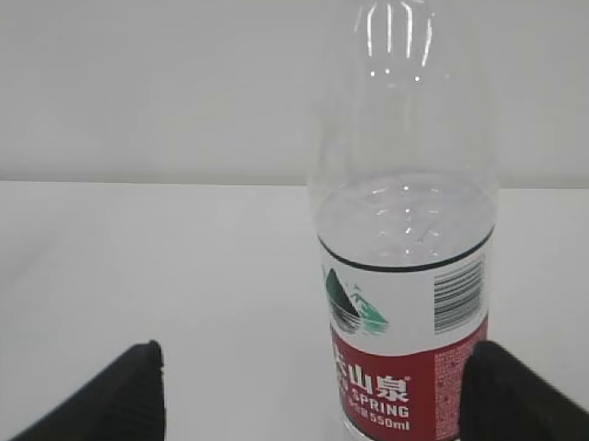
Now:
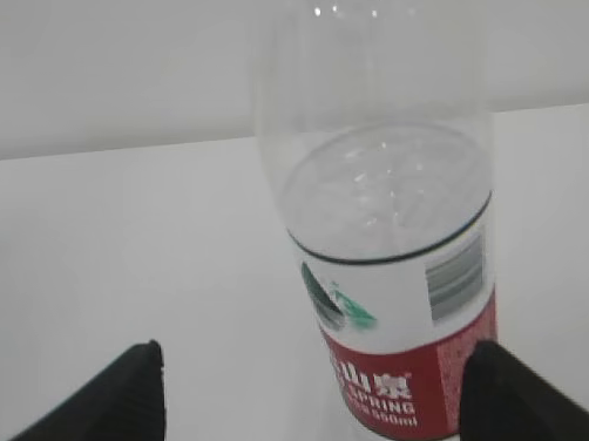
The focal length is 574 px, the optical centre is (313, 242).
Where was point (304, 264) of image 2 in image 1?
[331, 270]
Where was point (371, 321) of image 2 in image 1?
[383, 324]
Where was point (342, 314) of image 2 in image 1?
[358, 316]
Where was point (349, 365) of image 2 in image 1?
[355, 367]
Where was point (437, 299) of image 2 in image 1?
[440, 310]
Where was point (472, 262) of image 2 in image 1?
[472, 283]
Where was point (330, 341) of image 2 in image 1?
[341, 345]
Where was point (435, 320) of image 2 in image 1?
[437, 329]
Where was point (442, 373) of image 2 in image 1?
[437, 381]
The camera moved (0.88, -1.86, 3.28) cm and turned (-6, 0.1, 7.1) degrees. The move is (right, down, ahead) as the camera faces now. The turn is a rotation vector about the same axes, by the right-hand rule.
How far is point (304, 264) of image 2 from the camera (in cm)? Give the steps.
In image 1: (331, 270)
Lens distortion: small
Corrected for the turn = (331, 270) rotated by (6, -0.1, -7.1) degrees = (330, 208)
Disparity in y = 208 − 264 = -56 px
Pixels from centre = 208 − 242 = -34 px
Depth = (focal length × move down − pixels from centre × move ahead) ÷ disparity = (574 × (-1.86) − (-34) × 3.28) ÷ (-56) = (-1067.64 − (-111.52)) ÷ (-56) = -956.12 ÷ (-56) = 17.1 cm
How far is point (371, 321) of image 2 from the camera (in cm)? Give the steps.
In image 1: (383, 324)
Lens distortion: small
Corrected for the turn = (383, 324) rotated by (6, -0.1, -7.1) degrees = (387, 254)
Disparity in y = 254 − 321 = -67 px
Pixels from centre = 254 − 242 = 12 px
Depth = (focal length × move down − pixels from centre × move ahead) ÷ disparity = (574 × (-1.86) − 12 × 3.28) ÷ (-67) = (-1067.64 − 39.36) ÷ (-67) = -1107 ÷ (-67) = 16.5 cm
